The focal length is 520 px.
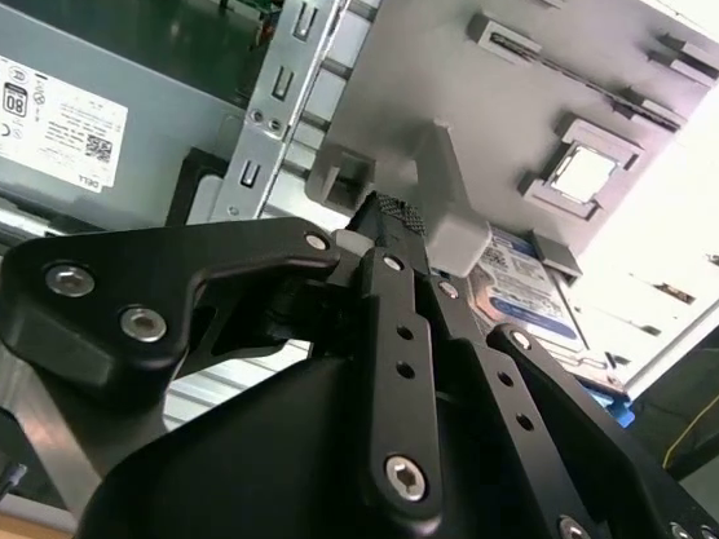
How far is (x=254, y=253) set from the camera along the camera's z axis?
0.322ft

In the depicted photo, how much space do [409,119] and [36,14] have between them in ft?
0.74

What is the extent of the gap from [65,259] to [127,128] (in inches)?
5.71

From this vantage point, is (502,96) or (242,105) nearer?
(242,105)

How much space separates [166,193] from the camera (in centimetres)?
21.5

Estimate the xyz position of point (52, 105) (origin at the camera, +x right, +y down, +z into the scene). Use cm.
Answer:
(-12.0, -6.4, 19.6)

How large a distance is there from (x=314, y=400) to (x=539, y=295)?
0.895 ft

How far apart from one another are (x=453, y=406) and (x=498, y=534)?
2.6cm

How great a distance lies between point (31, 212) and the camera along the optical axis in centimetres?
21.7

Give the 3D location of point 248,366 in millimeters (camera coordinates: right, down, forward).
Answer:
(-105, 92, 488)

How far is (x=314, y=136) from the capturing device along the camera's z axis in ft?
1.20

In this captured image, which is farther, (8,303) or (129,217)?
(129,217)

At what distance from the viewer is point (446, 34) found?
31.8 centimetres

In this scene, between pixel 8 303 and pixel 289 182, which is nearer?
pixel 8 303

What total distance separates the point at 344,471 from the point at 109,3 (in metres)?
0.24

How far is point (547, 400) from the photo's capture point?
0.349ft

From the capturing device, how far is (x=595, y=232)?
392mm

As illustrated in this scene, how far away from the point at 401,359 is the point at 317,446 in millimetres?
21

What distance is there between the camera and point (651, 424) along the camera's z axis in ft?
5.68

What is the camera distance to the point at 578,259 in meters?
0.41

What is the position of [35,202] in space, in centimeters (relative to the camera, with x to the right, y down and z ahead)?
(-14.1, -2.9, 21.9)

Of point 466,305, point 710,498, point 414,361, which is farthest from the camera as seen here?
point 710,498

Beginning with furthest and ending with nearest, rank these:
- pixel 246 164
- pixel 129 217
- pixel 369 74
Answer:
pixel 369 74
pixel 129 217
pixel 246 164
